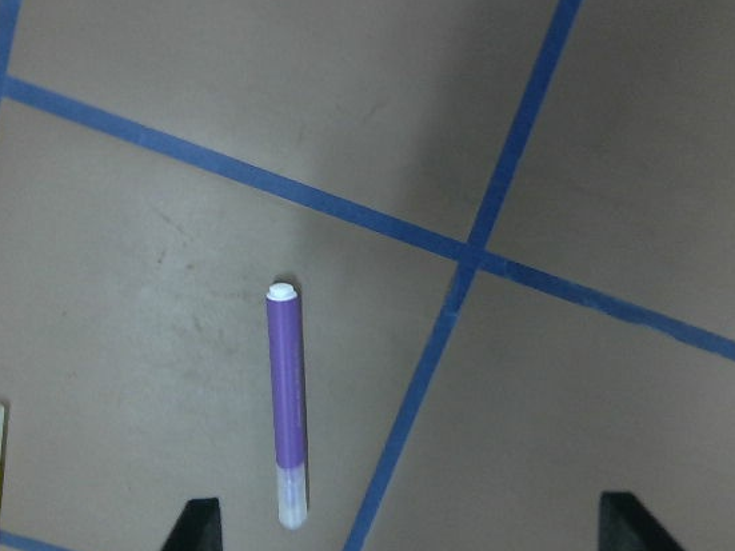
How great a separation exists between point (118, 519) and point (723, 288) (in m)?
0.356

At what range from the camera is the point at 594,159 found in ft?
1.019

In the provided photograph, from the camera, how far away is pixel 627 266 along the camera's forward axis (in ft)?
1.063

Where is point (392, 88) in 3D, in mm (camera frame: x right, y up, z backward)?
(12, 90, -299)

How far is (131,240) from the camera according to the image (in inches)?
12.23

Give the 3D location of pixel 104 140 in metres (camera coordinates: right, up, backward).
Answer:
(-0.127, 0.065, -0.299)

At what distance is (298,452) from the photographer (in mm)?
331

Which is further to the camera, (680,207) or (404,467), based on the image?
(404,467)

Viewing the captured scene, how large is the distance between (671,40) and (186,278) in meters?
0.264

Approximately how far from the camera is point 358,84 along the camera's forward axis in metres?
0.298

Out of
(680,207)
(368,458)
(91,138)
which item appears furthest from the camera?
(368,458)

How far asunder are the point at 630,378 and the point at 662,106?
143 mm

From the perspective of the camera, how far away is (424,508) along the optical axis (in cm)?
35.3

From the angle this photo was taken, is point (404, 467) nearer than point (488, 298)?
No

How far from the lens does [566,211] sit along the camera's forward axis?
1.037 feet

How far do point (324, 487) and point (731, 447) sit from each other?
0.761ft

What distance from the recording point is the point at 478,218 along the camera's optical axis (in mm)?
315

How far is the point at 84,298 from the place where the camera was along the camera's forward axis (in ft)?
1.038

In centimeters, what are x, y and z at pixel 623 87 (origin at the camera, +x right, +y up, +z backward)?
(12.4, 9.1, -30.3)

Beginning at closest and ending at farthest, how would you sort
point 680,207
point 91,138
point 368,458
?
point 91,138 < point 680,207 < point 368,458

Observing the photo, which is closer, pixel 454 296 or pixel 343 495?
pixel 454 296

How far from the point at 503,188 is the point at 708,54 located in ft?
0.379

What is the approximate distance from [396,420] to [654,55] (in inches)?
8.87
